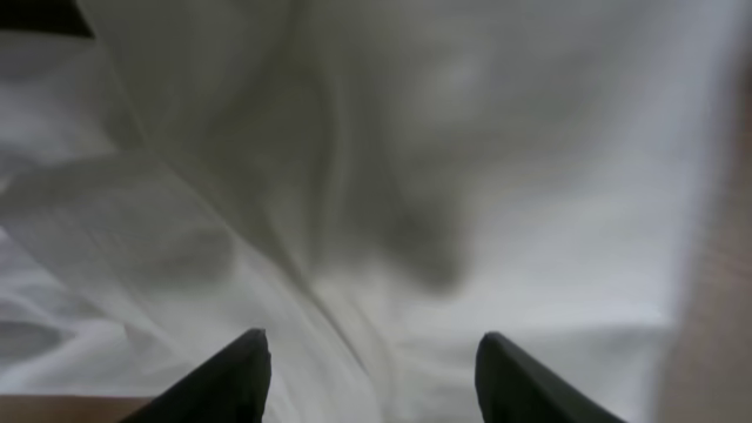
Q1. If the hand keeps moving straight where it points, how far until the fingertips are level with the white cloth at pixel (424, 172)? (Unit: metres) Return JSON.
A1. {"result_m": 0.055}

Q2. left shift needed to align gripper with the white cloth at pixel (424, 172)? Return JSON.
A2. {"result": false}

